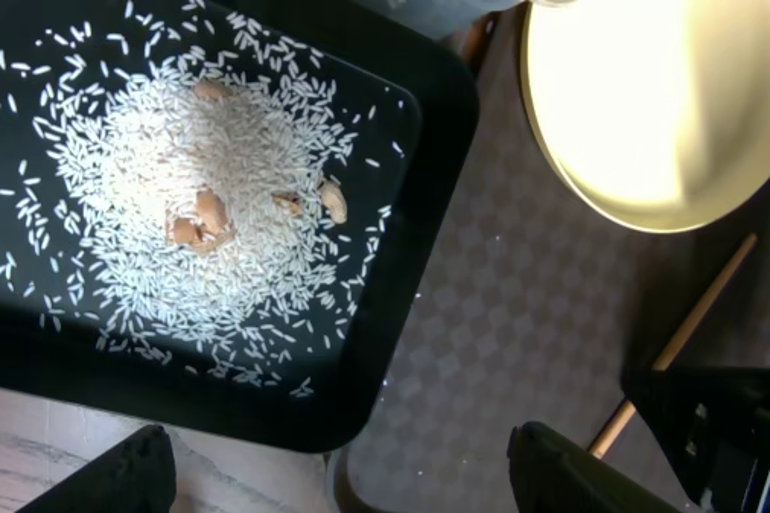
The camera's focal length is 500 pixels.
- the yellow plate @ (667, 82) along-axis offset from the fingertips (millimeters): 225
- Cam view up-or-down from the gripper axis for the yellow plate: up
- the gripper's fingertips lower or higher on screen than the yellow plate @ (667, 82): lower
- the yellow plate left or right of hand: right
